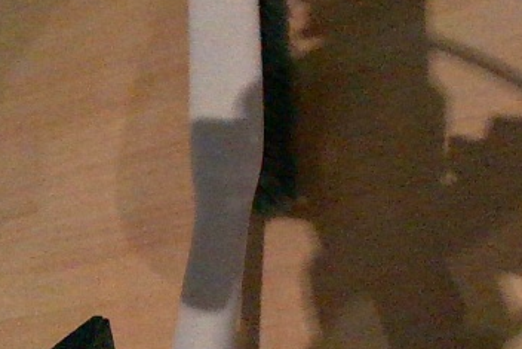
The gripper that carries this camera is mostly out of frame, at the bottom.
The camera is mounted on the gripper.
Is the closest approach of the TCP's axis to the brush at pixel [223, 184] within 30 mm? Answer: No.
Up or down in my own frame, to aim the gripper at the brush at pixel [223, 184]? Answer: It's down in the gripper's frame.
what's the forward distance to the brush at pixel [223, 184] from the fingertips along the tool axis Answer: 173 mm more.
